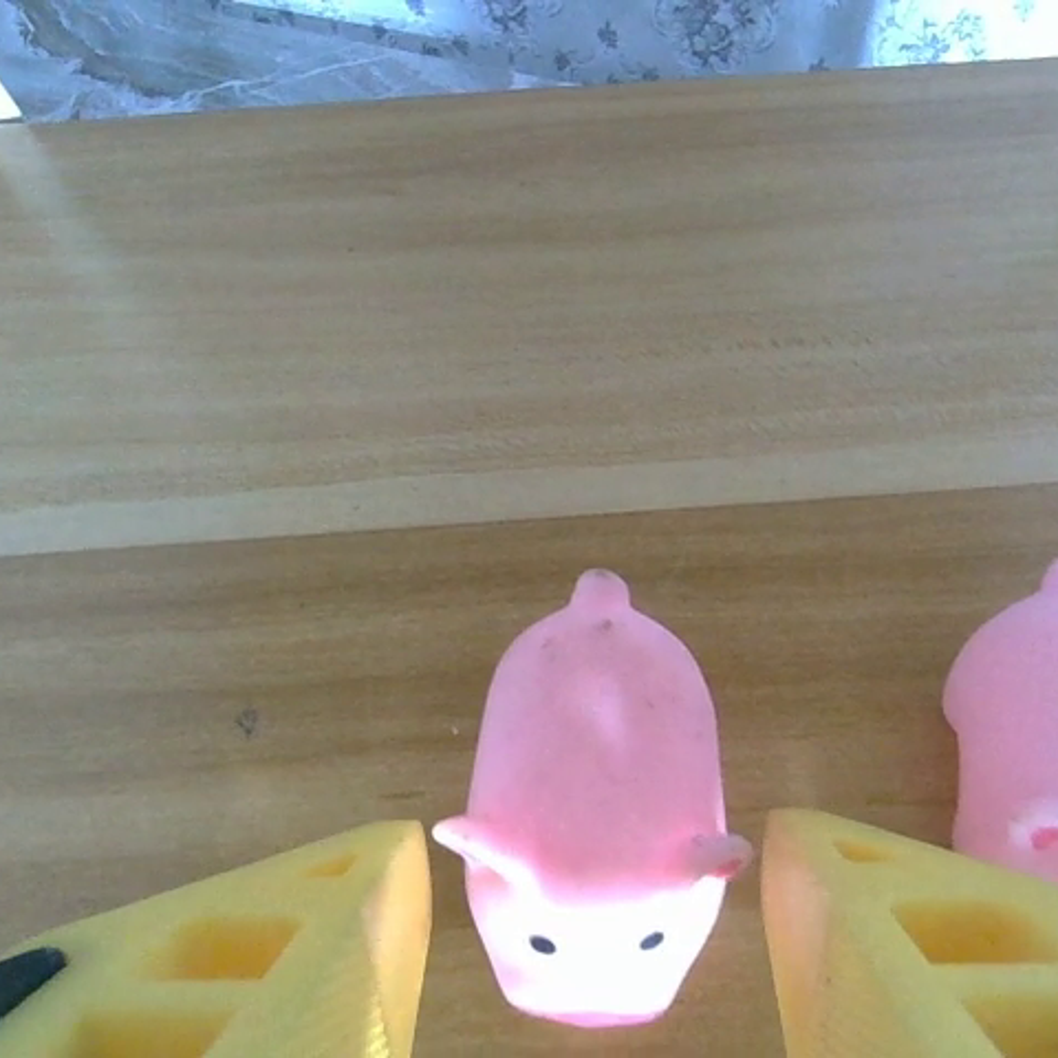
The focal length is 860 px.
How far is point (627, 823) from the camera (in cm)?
8.8
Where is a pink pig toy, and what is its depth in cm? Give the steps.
Pixel: (596, 847)
Endpoints: (503, 991), (684, 648)
Apparent size = √((684 − 503)² + (991 − 648)²) = 388 px
Real size ≈ 4.3 cm
Distance = focal length × real size / apparent size = 860 × 4.3 / 388 = 9.5 cm
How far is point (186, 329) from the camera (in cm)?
16.4
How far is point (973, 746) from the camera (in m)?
0.106
